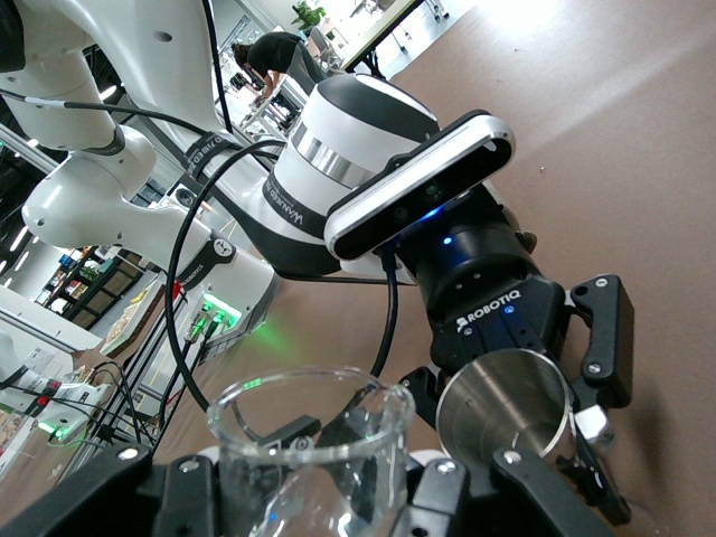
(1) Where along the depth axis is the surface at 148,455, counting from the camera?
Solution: 103 millimetres.
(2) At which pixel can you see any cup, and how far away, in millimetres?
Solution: 503,405, 186 millimetres
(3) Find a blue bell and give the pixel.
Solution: I can't tell, because I don't see any blue bell.
